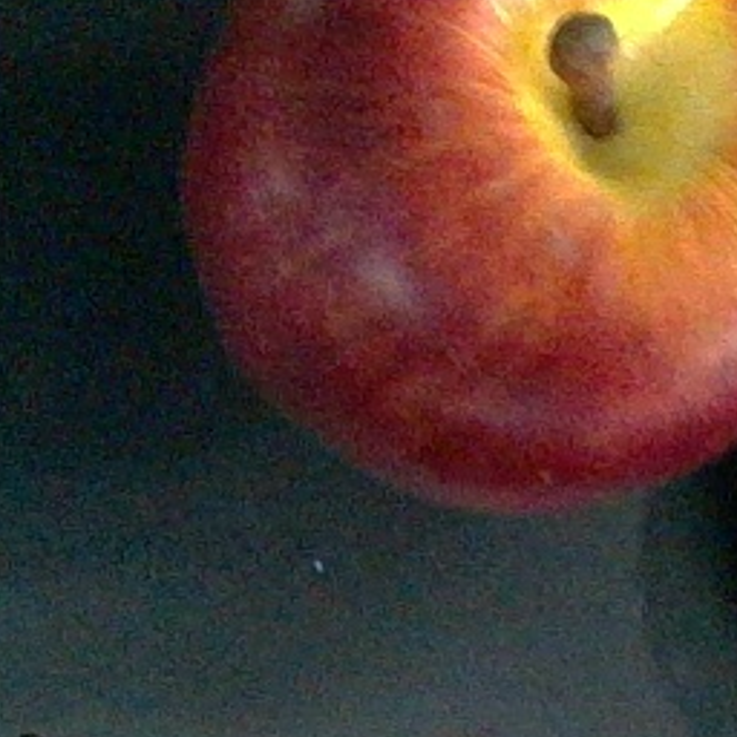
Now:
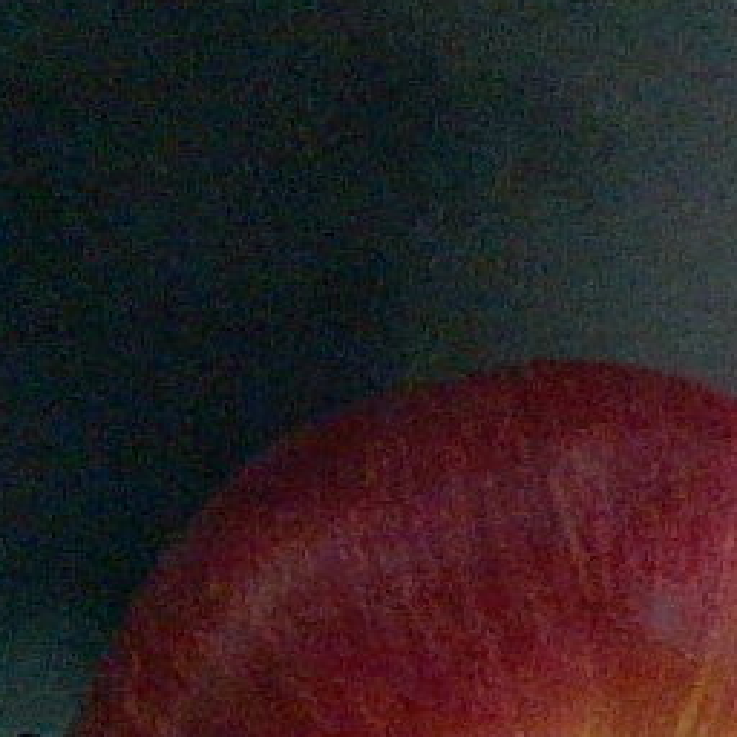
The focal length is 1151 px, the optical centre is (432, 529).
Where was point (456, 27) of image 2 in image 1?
out of view
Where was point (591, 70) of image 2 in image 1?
out of view
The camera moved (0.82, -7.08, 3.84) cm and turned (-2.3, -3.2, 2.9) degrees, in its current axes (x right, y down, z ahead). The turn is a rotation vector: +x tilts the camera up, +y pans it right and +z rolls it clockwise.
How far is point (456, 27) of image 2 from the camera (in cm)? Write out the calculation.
In image 1: out of view, so can't triangulate
Depth by eye ≈ 13.3 cm
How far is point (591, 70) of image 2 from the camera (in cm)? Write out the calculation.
In image 1: out of view, so can't triangulate
Depth by eye ≈ 13.5 cm
